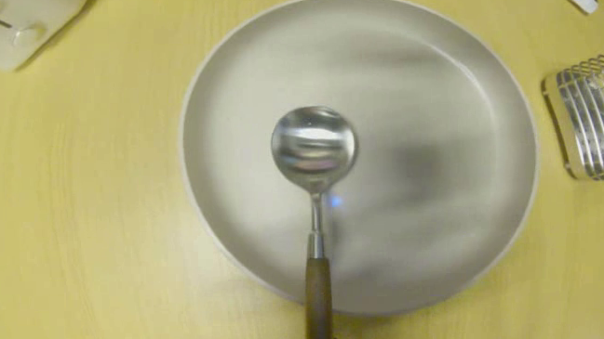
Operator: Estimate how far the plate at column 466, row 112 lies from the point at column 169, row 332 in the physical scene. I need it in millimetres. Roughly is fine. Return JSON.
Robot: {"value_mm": 274}
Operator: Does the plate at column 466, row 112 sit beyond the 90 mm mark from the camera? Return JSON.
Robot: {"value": true}
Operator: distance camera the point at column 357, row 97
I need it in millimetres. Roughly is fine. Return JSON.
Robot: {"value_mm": 191}
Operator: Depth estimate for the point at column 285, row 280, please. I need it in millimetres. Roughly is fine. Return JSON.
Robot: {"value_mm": 154}
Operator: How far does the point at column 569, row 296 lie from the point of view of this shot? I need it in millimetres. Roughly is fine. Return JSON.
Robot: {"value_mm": 160}
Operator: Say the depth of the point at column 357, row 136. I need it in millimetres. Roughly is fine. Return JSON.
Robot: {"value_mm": 186}
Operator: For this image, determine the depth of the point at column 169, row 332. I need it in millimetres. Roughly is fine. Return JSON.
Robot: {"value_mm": 172}
